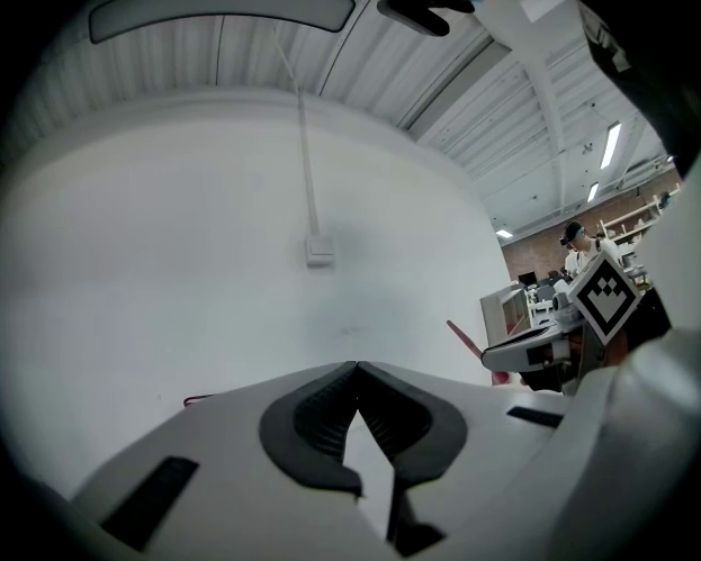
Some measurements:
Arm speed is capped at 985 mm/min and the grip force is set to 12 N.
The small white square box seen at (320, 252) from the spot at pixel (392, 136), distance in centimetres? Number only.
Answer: 116.7
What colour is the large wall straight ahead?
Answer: White.
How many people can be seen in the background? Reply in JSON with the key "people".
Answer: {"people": 1}
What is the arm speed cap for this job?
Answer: The arm speed is capped at 985 mm/min.
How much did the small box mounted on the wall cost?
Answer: The photo can't show that.
